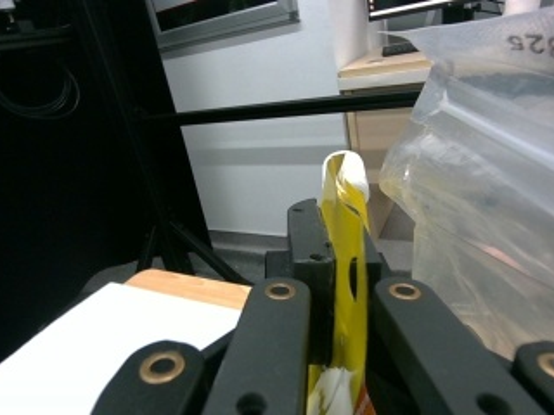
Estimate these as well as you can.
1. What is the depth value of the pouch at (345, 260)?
Approx. 8 centimeters
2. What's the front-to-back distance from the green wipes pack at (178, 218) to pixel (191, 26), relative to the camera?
This image doesn't seem to have a green wipes pack in it.
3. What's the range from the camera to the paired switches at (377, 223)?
This photo doesn't show any paired switches.
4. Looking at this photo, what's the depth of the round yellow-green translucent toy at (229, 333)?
I can't spot any round yellow-green translucent toy.
